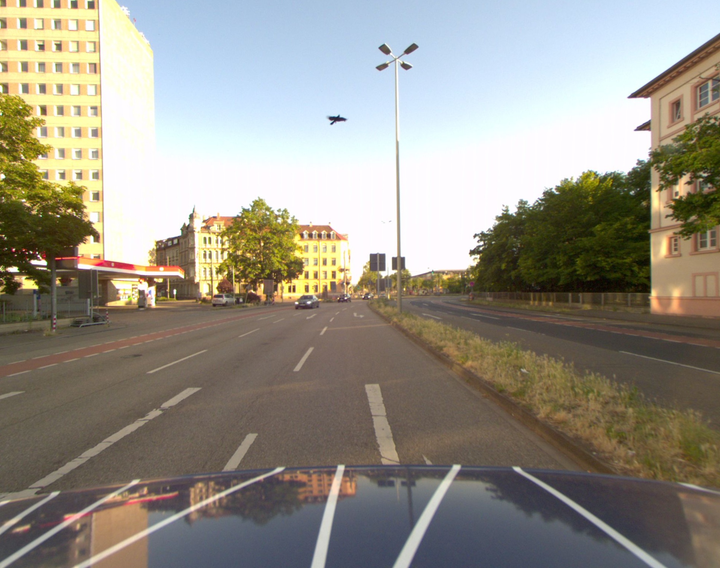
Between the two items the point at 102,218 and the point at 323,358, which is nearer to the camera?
the point at 323,358

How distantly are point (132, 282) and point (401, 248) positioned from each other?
152 ft

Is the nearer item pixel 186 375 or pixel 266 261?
pixel 186 375

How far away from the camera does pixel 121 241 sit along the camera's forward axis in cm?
4602

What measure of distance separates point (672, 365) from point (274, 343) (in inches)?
402

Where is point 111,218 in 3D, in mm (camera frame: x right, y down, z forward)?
(-33126, -8666, 43912)

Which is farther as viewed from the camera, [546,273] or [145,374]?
[546,273]

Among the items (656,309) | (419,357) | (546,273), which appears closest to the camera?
(419,357)

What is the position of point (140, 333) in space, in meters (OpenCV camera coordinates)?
(-10.48, 2.37, 15.60)

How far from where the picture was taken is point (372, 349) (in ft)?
31.8

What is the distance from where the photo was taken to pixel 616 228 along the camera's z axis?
25182 millimetres

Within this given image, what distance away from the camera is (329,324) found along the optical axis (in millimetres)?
17594

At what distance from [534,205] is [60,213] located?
128 feet

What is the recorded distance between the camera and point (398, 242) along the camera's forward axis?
1873 cm

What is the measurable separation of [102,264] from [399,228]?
2540cm

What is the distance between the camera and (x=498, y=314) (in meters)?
23.8

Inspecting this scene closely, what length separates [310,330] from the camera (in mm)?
15226

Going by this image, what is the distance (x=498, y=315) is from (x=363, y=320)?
932 cm

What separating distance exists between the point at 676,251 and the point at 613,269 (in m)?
6.32

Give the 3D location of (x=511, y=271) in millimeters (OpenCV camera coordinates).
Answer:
(14744, -1211, 34452)

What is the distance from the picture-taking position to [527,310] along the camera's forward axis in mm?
28387

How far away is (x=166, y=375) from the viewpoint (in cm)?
700

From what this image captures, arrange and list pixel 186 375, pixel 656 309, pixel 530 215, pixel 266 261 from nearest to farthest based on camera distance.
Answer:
pixel 186 375 < pixel 656 309 < pixel 530 215 < pixel 266 261
